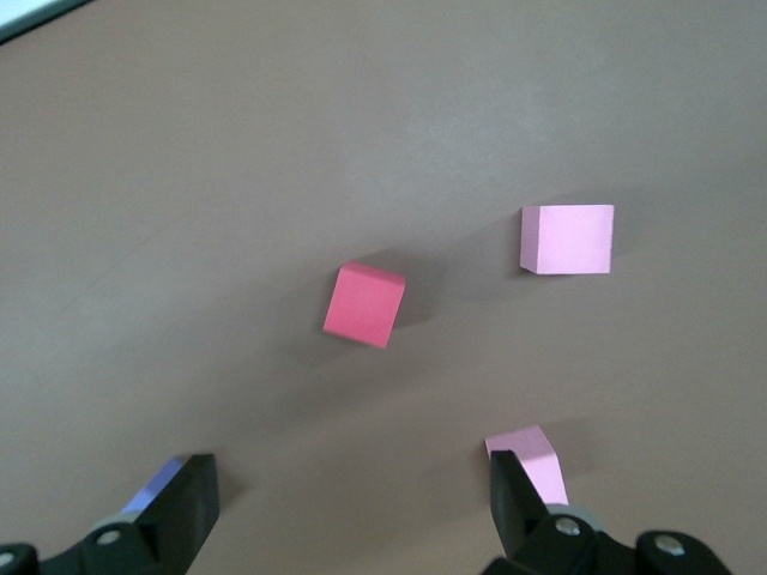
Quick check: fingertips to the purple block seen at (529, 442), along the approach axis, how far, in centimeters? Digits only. 29
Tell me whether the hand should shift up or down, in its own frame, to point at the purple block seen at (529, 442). down
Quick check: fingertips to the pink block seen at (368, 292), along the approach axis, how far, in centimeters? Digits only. 25
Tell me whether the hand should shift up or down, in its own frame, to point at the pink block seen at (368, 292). up
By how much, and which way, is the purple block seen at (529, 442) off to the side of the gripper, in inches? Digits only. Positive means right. 6
